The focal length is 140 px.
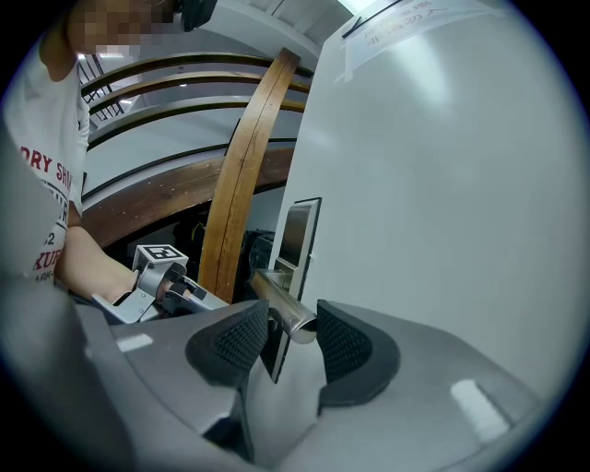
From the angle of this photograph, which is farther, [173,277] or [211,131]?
[211,131]

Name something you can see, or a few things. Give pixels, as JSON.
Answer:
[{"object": "door", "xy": [443, 183]}, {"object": "lever handle", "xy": [284, 310]}]

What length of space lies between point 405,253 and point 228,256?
0.577m

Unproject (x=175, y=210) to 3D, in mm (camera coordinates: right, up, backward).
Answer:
(-541, 112, -520)

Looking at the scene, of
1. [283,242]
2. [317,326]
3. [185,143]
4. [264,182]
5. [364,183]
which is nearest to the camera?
[317,326]

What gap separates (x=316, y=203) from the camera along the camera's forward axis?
19.6 cm

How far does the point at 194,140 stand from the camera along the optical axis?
1.482 m

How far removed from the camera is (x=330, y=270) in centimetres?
15.8

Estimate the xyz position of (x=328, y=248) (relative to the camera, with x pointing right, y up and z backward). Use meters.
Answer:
(0.042, -0.016, -0.167)

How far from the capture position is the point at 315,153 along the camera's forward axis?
0.748ft

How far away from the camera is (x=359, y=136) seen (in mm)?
152

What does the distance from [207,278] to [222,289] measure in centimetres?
8.1

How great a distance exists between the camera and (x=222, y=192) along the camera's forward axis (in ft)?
1.640

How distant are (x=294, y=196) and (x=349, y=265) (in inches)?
6.59

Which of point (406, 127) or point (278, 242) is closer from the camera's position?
point (406, 127)

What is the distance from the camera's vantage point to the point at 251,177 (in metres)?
0.558

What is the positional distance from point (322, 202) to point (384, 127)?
0.124 meters

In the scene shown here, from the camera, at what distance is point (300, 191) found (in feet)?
0.796
